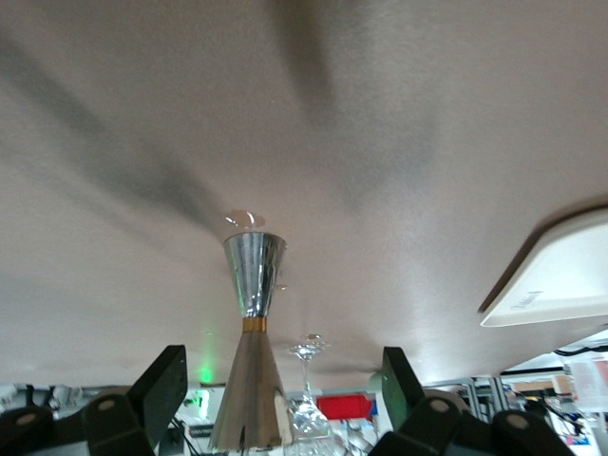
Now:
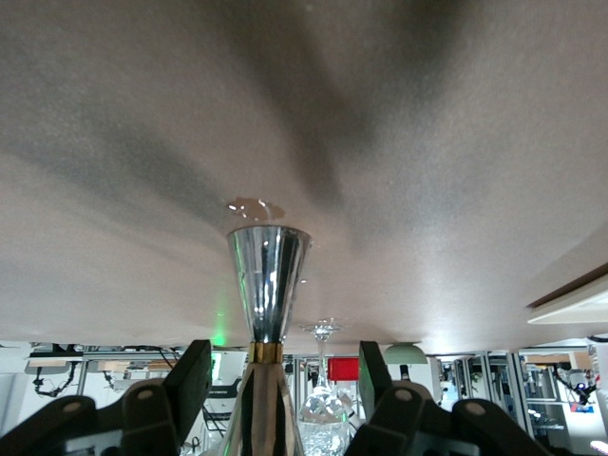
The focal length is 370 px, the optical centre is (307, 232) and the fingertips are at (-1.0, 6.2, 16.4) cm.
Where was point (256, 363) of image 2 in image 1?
[246, 333]
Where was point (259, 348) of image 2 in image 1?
[249, 322]
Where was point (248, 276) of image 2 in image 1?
[239, 271]
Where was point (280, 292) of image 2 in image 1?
[264, 279]
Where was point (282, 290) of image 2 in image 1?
[266, 278]
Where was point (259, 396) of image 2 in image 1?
[251, 370]
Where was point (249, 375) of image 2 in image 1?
[239, 347]
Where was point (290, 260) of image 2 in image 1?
[271, 257]
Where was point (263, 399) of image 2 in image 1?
[255, 375]
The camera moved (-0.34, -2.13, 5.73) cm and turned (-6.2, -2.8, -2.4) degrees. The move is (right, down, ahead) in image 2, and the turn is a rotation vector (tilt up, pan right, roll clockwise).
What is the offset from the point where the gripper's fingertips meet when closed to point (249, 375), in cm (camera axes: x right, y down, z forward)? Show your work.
Same point in image 1: (239, 347)
Lens distortion: small
Without the rotation = (239, 347) rotated by (6.2, 2.8, 2.4) degrees = (255, 301)
Disparity in y = 301 − 375 = -74 px
Pixels from centre = 301 − 232 = 69 px
Depth = (focal length × move down − pixels from centre × move ahead) ÷ disparity = (370 × (-2.13) − 69 × 5.73) ÷ (-74) = (-788.1 − 395.37) ÷ (-74) = -1183.47 ÷ (-74) = 16.0 cm
Right of the camera = (x − centre x) × depth ÷ focal length = (249 − 307) × 16.0 ÷ 370 = -2.5 cm
Down from the camera = (y − centre y) × depth ÷ focal length = (375 − 232) × 16.0 ÷ 370 = 6.2 cm
From the fingertips = (right, down, depth) − fingertips = (-2.5, 6.2, 16.0) − (-1.0, 6.2, 16.4) = (-1.5, 0.0, -0.4) cm
Between the fingers? yes
